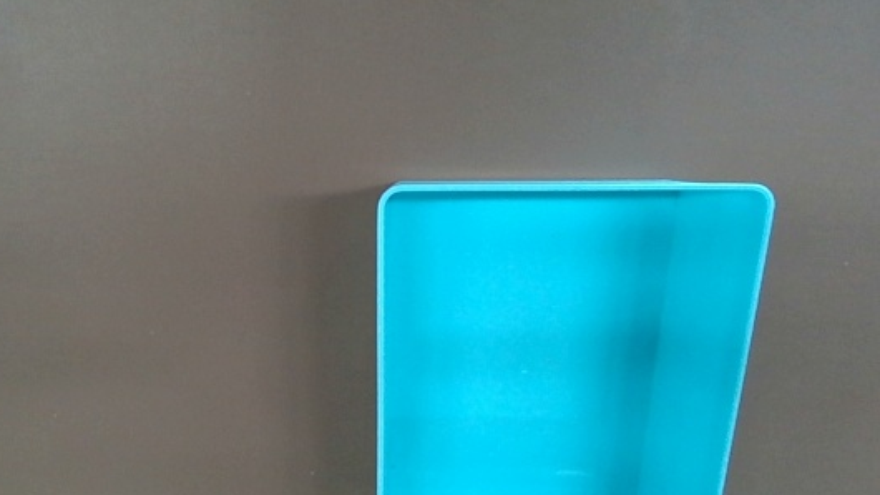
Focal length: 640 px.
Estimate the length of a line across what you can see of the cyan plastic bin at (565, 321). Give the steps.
Physical span: about 26.0 cm
Opposite edges: (379, 398), (738, 398)
Apparent span = 738 - 379 = 359 px
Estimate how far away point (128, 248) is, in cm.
50.5
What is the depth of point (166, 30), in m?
0.463
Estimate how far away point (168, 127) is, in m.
0.481
